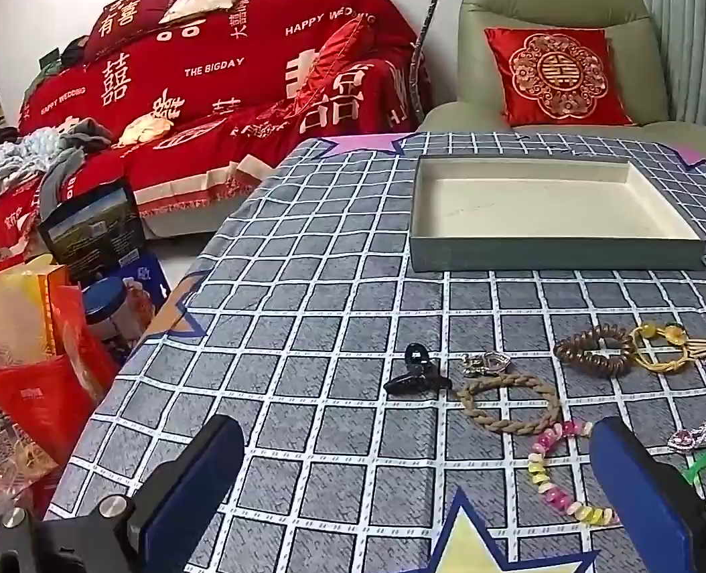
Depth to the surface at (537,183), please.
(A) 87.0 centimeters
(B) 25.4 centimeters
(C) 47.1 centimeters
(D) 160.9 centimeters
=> (C) 47.1 centimeters
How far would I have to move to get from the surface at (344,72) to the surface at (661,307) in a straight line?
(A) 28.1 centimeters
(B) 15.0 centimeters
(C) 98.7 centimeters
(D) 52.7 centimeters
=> (C) 98.7 centimeters
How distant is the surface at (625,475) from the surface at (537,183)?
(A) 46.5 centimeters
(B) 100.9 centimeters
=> (A) 46.5 centimeters
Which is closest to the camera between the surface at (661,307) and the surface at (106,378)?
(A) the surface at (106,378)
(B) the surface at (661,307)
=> (B) the surface at (661,307)
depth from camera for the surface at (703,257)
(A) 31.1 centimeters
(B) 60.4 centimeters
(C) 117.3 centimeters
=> (A) 31.1 centimeters
